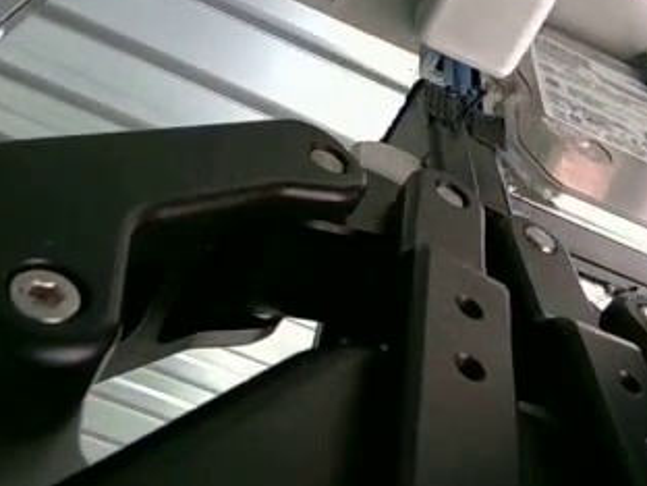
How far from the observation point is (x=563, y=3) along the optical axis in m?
0.34

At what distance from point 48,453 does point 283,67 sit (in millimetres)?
322

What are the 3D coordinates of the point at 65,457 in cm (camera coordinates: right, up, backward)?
(-2.2, -1.9, -7.4)

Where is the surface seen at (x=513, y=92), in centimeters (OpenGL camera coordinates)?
(6.4, 5.0, -26.8)

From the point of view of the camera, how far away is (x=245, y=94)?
1.282 feet

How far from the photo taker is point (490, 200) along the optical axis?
13.4 cm

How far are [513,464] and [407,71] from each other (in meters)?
0.32

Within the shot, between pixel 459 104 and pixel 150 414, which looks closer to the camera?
pixel 459 104

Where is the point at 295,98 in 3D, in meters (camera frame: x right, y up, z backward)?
(-0.013, 0.068, -0.388)

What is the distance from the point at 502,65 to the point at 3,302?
169 mm

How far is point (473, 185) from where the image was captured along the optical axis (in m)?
0.14

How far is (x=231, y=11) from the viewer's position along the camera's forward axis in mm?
366

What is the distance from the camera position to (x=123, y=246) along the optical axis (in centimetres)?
8.3

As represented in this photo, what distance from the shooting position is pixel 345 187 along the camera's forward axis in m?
0.11

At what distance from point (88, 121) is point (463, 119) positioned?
0.29 m

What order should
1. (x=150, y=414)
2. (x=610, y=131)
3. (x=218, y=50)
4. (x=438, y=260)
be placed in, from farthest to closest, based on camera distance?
(x=150, y=414), (x=218, y=50), (x=610, y=131), (x=438, y=260)

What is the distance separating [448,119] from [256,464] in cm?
9.7

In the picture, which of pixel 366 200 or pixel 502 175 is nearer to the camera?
pixel 366 200

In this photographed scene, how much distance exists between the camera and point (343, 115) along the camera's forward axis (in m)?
0.39

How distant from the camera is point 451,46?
21.2 cm

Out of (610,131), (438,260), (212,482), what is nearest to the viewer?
(212,482)

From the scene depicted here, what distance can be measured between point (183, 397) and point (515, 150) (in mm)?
342

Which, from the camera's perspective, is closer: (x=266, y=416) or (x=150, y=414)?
(x=266, y=416)
